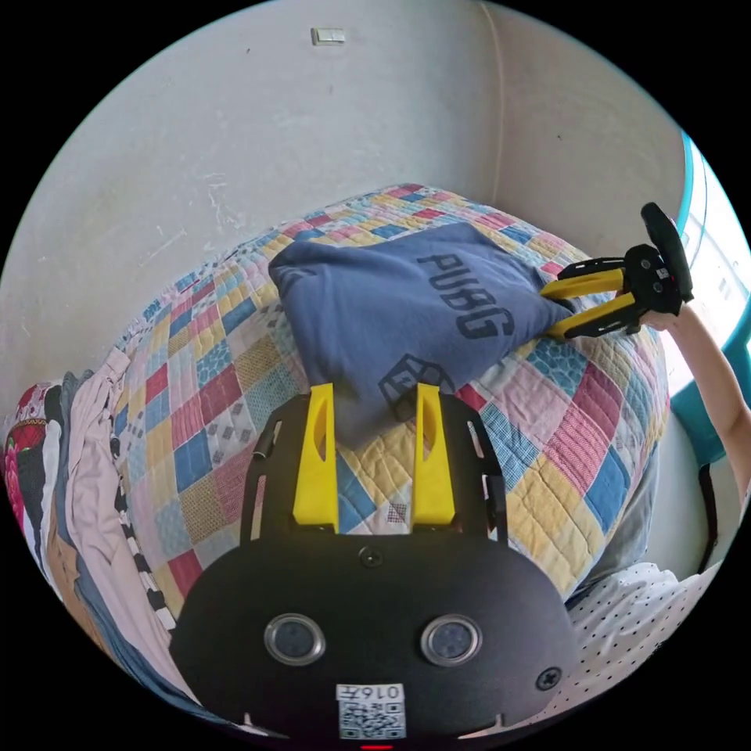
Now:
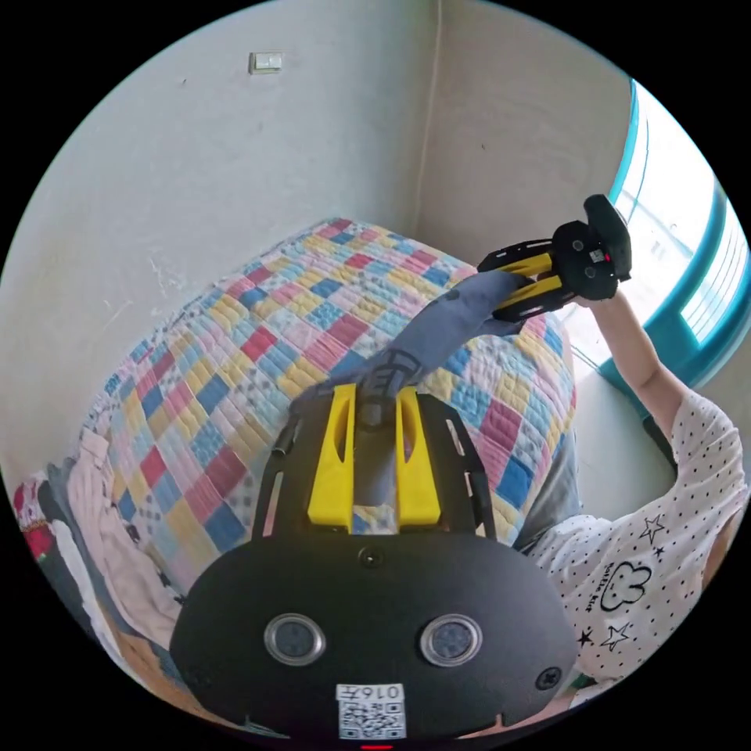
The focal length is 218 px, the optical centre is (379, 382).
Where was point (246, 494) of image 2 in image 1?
[230, 423]
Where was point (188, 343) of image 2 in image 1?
[232, 274]
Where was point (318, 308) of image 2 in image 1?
[376, 245]
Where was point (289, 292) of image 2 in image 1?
[348, 232]
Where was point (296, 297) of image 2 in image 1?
[354, 236]
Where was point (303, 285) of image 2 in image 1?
[364, 228]
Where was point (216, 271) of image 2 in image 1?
[277, 216]
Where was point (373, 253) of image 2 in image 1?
[445, 209]
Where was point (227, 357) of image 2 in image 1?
[264, 283]
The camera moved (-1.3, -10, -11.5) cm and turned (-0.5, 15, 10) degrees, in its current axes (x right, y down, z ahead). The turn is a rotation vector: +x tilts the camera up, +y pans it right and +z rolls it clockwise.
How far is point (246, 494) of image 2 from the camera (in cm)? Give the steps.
In image 1: (230, 423)
Lens distortion: too large to triangulate
Depth by eye ≈ 30.2 cm
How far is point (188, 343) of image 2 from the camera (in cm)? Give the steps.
In image 1: (232, 274)
Lens distortion: too large to triangulate
Depth by eye ≈ 44.3 cm
